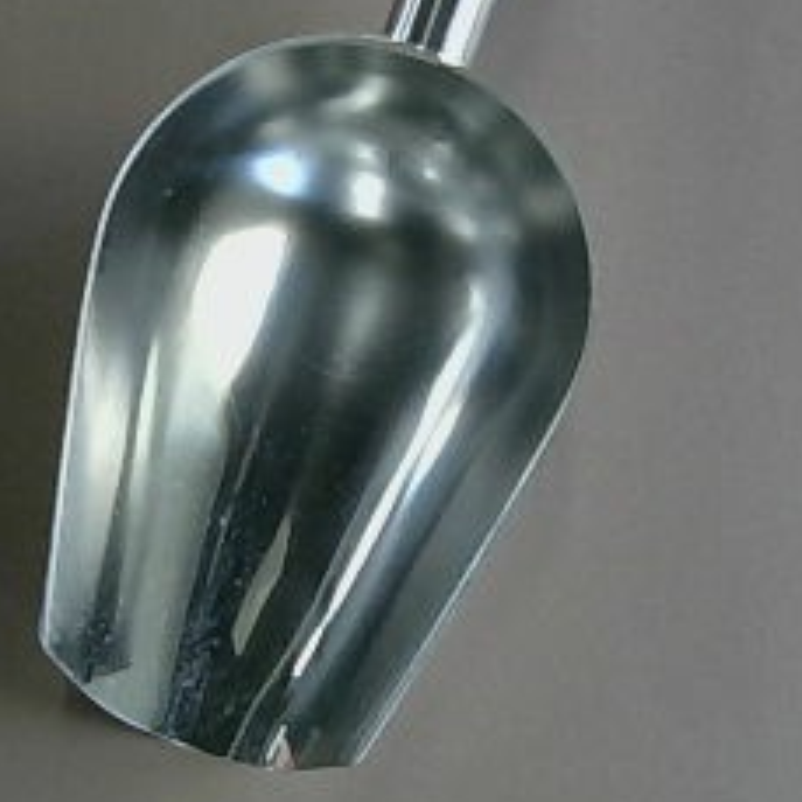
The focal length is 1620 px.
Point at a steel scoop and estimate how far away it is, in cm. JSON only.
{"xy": [334, 316], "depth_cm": 32.8}
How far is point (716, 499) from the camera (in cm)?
34.4
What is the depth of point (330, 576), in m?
0.32
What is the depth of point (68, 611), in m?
0.33
